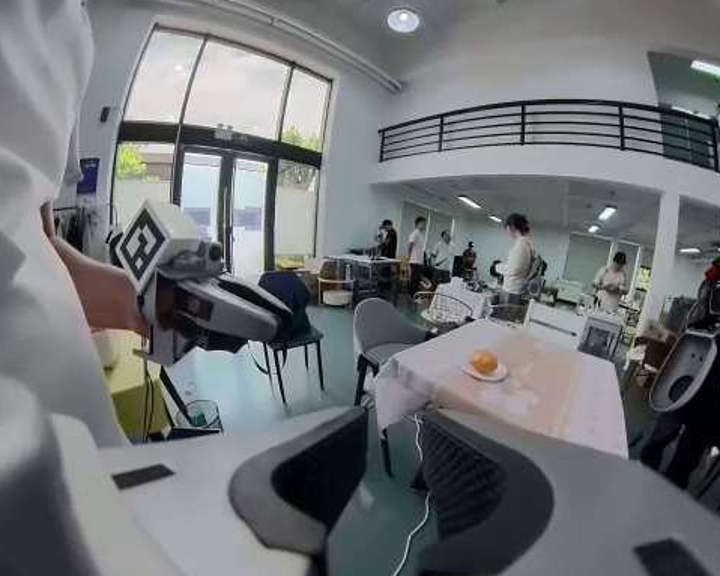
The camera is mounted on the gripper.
Let me know the depth of the food at [483, 363]. No need to be exact.
Roughly 0.6 meters
I need to know if point [535, 130] is closer than 2 meters to the camera.
No
i need the depth for point [347, 367]
No need to be exact.
Roughly 2.0 meters
